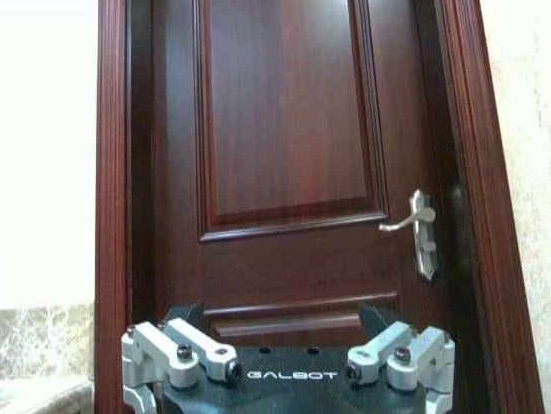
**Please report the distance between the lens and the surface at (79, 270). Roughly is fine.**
737 mm

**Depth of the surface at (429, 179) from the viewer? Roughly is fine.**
765 mm

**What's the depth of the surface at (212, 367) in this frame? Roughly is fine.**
141 mm

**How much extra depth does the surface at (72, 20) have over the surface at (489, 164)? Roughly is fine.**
179 mm

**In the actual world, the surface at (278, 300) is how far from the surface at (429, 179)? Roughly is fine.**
410 mm

